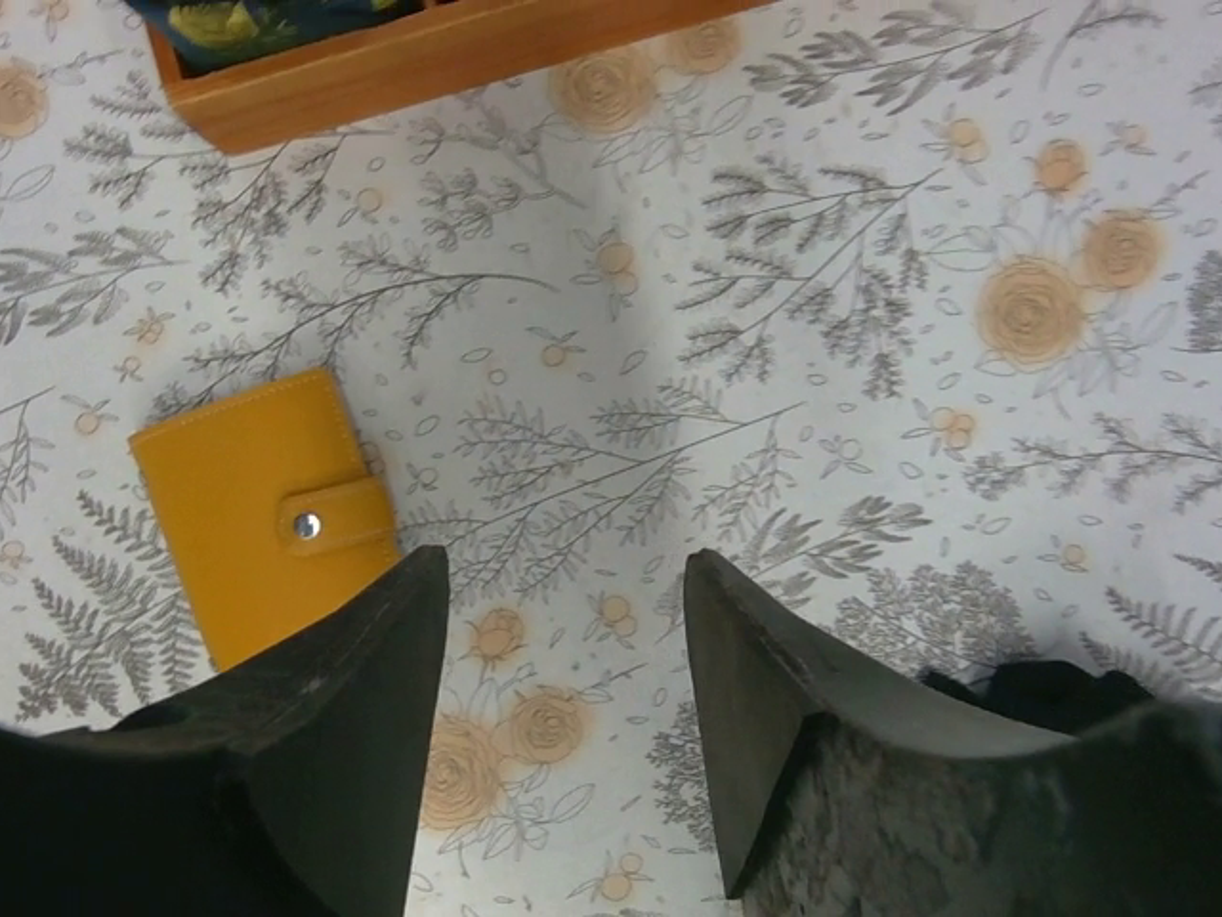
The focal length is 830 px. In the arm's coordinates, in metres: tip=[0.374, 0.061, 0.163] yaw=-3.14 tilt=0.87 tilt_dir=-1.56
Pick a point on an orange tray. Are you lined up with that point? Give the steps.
Orange tray: at (421, 67)
Where the gripper would land if lowered vertically: (571, 515)
Offset right in the picture ≈ -0.051 m
Offset up in the picture ≈ 0.154 m
Picture right, in the arm's axes = (cos(yaw), sin(yaw)) = (cos(-3.14), sin(-3.14)) = (-1.000, -0.002)
Picture up, in the arm's axes = (-sin(yaw), cos(yaw)) = (0.002, -1.000)
Move = offset right × picture right + offset up × picture up = -0.051 × (-1.000, -0.002) + 0.154 × (0.002, -1.000) = (0.051, -0.154) m
Goal = tip + move = (0.374, 0.061) + (0.051, -0.154) = (0.425, -0.093) m
Distance to move = √(0.051² + (-0.154)²) = 0.162 m
Lined up (within 0.02 m)? 0.162 ≥ 0.02, so no
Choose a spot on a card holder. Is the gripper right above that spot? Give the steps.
Card holder: at (258, 507)
Where the gripper would land if lowered vertically: (571, 515)
Offset right in the picture ≈ -0.111 m
Offset up in the picture ≈ 0.004 m
Picture right, in the arm's axes = (cos(yaw), sin(yaw)) = (cos(-3.14), sin(-3.14)) = (-1.000, -0.002)
Picture up, in the arm's axes = (-sin(yaw), cos(yaw)) = (0.002, -1.000)
Move = offset right × picture right + offset up × picture up = -0.111 × (-1.000, -0.002) + 0.004 × (0.002, -1.000) = (0.111, -0.004) m
Goal = tip + move = (0.374, 0.061) + (0.111, -0.004) = (0.485, 0.057) m
Distance to move = √(0.111² + (-0.004)²) = 0.111 m
Lined up (within 0.02 m)? 0.111 ≥ 0.02, so no
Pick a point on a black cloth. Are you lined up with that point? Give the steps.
Black cloth: at (1051, 688)
Where the gripper would land if lowered vertically: (571, 515)
Offset right in the picture ≈ 0.171 m
Offset up in the picture ≈ -0.061 m
Picture right, in the arm's axes = (cos(yaw), sin(yaw)) = (cos(-3.14), sin(-3.14)) = (-1.000, -0.002)
Picture up, in the arm's axes = (-sin(yaw), cos(yaw)) = (0.002, -1.000)
Move = offset right × picture right + offset up × picture up = 0.171 × (-1.000, -0.002) + (-0.061) × (0.002, -1.000) = (-0.171, 0.061) m
Goal = tip + move = (0.374, 0.061) + (-0.171, 0.061) = (0.203, 0.122) m
Distance to move = √((-0.171)² + 0.061²) = 0.182 m
Lined up (within 0.02 m)? 0.182 ≥ 0.02, so no
